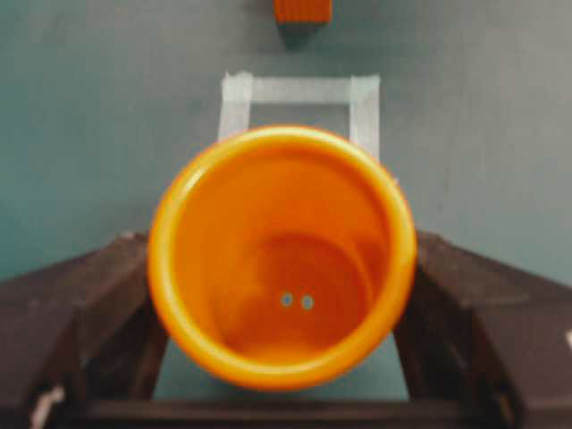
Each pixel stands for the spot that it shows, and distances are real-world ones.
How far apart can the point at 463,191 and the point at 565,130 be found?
1.89 inches

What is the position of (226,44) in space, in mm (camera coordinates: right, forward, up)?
(-20, 236, 69)

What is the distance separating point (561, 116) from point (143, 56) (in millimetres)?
166

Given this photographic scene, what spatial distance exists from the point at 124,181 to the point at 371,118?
0.09m

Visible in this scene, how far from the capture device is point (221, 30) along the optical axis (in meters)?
0.24

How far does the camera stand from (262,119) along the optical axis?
8.62 inches

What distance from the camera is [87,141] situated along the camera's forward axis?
0.22m

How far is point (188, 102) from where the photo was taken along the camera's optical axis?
22.5 centimetres

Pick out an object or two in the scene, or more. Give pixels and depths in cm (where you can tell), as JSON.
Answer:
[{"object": "cube", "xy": [303, 10]}, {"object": "tape square", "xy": [299, 89], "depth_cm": 22.2}, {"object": "cup", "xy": [281, 259]}]

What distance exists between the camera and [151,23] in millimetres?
242

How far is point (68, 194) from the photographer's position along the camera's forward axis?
0.684ft

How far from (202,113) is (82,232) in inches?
2.52

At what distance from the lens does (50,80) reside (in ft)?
0.77

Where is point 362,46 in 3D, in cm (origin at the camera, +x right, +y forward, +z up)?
(3.5, 22.9, 6.6)

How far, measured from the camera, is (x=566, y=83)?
21.5 centimetres
